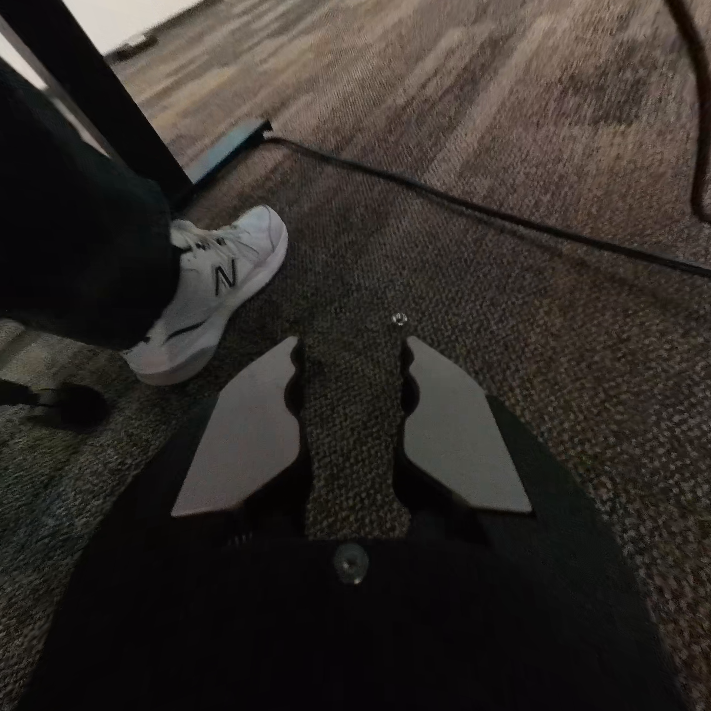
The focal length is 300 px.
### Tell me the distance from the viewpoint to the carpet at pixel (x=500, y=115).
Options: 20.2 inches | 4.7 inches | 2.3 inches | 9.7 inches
20.2 inches

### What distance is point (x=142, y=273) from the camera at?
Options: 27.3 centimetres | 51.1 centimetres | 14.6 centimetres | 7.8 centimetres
27.3 centimetres

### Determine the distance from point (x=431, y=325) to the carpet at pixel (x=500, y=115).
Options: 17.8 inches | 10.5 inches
17.8 inches

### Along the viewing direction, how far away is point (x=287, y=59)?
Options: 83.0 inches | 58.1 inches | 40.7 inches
40.7 inches

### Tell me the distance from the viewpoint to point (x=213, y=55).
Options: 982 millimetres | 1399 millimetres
1399 millimetres

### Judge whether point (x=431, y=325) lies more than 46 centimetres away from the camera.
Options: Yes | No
No

